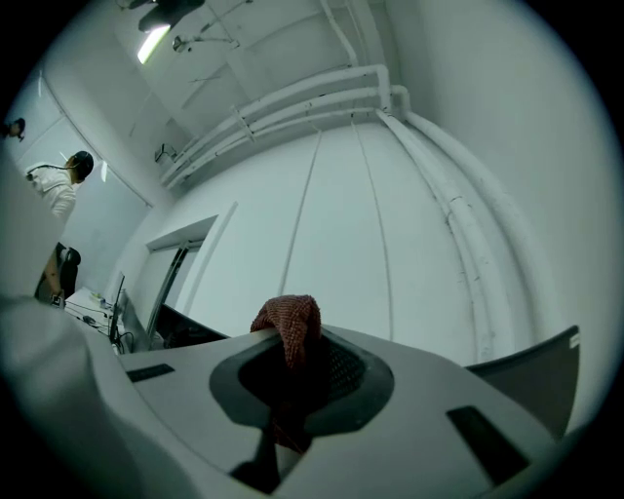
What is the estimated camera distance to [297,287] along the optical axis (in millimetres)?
420

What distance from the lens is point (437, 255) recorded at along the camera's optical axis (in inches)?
12.72

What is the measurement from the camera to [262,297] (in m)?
0.441

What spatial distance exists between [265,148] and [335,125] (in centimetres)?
78.4

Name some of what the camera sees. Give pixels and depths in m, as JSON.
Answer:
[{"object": "wall", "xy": [341, 214], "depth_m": 0.511}]

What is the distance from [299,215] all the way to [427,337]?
55.9 cm

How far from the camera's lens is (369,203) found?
0.496 meters

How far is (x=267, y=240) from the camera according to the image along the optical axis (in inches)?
22.49

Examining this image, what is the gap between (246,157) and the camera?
1.514 metres

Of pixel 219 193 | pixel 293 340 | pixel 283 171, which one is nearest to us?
pixel 293 340

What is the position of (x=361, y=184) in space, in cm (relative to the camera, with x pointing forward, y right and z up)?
(56.4, 21.5, 27.9)

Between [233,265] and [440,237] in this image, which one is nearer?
[440,237]

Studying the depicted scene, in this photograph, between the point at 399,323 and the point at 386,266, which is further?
the point at 386,266

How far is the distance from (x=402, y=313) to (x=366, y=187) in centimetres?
47.3

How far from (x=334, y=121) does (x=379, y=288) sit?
4.792ft

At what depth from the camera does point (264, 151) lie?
4.416 feet

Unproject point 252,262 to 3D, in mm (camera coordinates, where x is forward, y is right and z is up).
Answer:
(537, -217, -41)

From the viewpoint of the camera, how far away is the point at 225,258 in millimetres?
611
